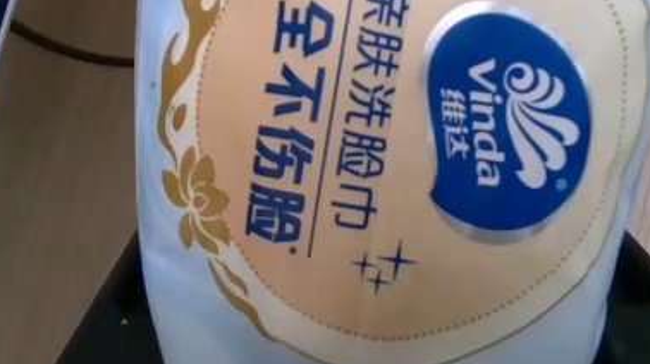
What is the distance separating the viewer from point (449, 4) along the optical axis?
61 millimetres

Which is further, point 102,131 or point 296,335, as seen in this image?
point 102,131

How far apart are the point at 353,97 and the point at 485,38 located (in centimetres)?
1.6

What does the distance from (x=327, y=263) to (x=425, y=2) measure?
0.103 ft

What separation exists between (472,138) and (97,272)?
0.287 metres

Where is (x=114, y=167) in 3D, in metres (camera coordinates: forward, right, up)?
(0.301, -0.113, 0.008)

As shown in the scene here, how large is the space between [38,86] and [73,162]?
0.043 metres

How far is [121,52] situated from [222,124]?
250 mm

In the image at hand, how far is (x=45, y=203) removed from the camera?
0.268m

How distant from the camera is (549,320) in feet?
0.232

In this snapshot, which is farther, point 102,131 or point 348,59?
point 102,131

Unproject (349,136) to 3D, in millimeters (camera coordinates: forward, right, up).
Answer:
(64, 3, 5)

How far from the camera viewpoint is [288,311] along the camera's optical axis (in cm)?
6.8

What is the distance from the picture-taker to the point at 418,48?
62 mm

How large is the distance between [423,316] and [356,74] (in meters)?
0.030

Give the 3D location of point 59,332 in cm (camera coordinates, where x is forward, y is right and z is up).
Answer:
(29.5, -14.0, -7.9)

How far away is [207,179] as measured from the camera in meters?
0.067

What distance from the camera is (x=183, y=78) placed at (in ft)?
0.215

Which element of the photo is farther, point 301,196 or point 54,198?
point 54,198

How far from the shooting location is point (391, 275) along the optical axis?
0.067 m

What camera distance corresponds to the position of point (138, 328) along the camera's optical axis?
79 millimetres
